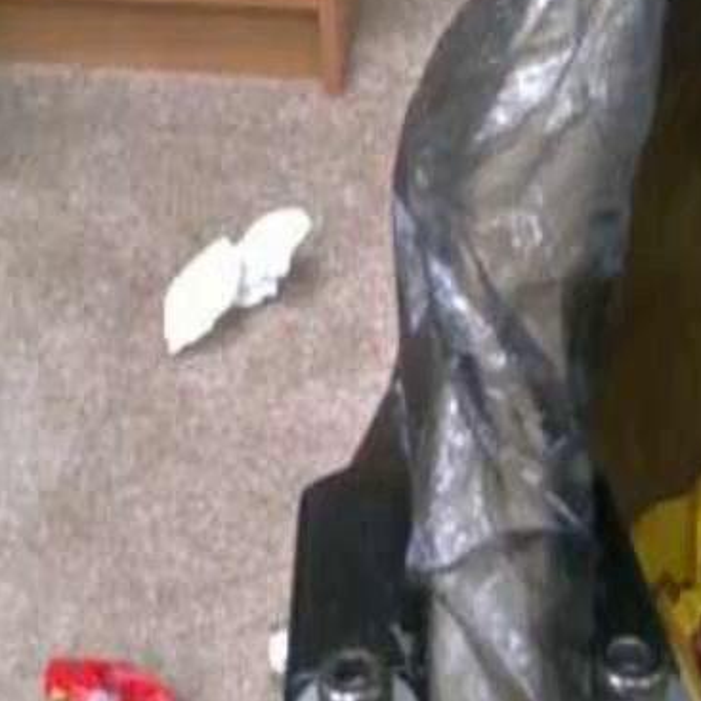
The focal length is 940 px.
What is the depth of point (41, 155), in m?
0.76
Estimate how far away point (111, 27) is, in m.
0.78
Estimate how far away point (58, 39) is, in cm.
79.5
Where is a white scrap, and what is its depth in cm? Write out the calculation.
Position in the image: (241, 274)
Edge pixels: (165, 314), (310, 231)
Span in pixels = sqrt((310 - 165)^2 + (314 - 231)^2) = 167 px
Actual span ≈ 10.9 cm
Depth = focal length * actual span / span in pixels = 940 * 10.9 / 167 = 61.4 cm
